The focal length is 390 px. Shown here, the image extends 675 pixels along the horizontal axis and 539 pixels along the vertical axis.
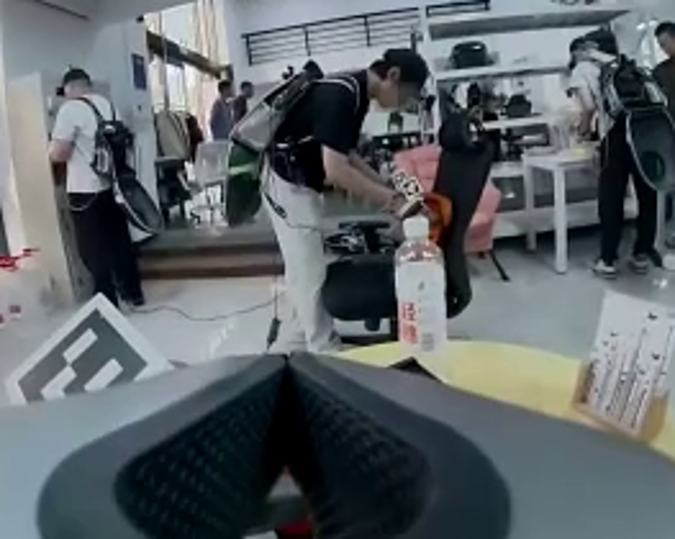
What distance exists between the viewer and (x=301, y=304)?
174.8 cm

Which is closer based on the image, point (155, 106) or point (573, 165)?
point (573, 165)

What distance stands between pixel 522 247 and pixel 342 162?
211.9 centimetres

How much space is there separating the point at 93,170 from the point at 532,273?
2.93m

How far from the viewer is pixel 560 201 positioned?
2303mm

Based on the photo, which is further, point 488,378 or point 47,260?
point 47,260

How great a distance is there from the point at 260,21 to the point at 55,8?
2.35 meters

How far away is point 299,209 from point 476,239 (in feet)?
4.52

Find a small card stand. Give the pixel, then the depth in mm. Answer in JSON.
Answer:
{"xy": [632, 368], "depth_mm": 378}

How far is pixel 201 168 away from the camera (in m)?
3.89

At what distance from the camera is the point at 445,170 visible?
163.0 cm

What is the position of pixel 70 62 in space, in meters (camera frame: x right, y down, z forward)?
(-2.554, -1.848, 2.803)

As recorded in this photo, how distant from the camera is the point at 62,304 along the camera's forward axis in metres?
2.70

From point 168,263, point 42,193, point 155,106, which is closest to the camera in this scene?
point 42,193

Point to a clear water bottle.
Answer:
(424, 283)

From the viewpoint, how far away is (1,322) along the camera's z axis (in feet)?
7.24

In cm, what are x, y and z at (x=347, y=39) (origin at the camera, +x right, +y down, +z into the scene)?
(16.6, -267.1, 401.4)

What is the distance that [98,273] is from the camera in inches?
96.24

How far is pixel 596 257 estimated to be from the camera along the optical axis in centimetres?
251.5
